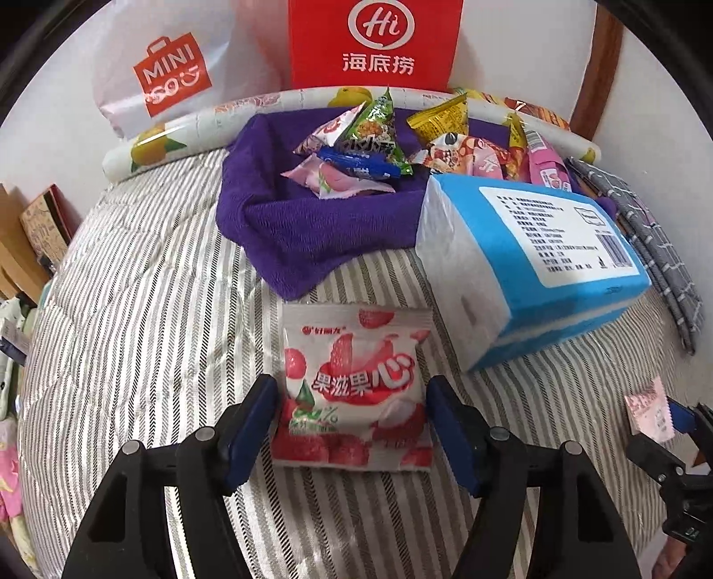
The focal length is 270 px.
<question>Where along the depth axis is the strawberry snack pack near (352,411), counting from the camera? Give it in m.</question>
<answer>The depth is 0.100 metres.</answer>
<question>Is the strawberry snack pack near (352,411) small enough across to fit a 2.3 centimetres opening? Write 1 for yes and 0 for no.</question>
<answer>0</answer>
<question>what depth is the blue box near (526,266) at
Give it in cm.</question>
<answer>Approximately 9.0 centimetres.</answer>
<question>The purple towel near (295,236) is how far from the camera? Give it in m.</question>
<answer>Maybe 0.136 metres.</answer>
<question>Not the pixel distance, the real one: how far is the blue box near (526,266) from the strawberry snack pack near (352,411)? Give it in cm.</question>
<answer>It's about 8.8 centimetres.</answer>
